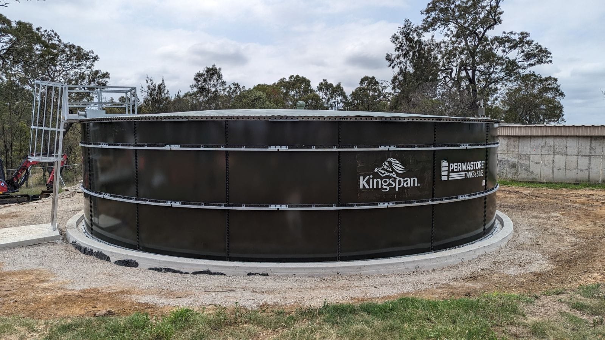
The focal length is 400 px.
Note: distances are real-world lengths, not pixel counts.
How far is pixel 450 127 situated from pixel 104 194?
28.5 feet

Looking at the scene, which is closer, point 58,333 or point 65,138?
point 58,333

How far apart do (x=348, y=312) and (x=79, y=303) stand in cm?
458

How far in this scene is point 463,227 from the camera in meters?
9.99

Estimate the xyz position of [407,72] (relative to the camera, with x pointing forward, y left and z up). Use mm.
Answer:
(50719, -13426, 12462)

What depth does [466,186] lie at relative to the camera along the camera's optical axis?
394 inches

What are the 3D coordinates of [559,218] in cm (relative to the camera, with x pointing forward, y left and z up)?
(1445, -933, -175)

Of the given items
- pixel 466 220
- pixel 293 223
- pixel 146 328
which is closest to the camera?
pixel 146 328

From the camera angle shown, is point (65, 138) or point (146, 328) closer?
point (146, 328)

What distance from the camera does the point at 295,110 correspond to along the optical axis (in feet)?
33.2

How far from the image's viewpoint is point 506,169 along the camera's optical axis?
24.5 meters

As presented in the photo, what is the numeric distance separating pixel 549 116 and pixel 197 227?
4814 centimetres

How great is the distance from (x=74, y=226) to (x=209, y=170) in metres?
6.00

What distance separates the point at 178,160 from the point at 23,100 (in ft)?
130

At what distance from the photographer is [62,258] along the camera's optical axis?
31.1 feet

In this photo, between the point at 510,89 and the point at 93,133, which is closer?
the point at 93,133

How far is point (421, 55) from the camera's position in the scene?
161ft

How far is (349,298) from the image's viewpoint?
6.95 metres

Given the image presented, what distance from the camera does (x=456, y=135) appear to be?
9.68 metres

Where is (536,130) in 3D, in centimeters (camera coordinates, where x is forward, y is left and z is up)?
(2320, -1366, 230)

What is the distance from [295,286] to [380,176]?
9.78 ft

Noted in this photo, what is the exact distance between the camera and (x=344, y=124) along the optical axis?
8.38 metres

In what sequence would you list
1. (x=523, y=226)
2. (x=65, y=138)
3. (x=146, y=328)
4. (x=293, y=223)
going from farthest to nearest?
(x=65, y=138)
(x=523, y=226)
(x=293, y=223)
(x=146, y=328)
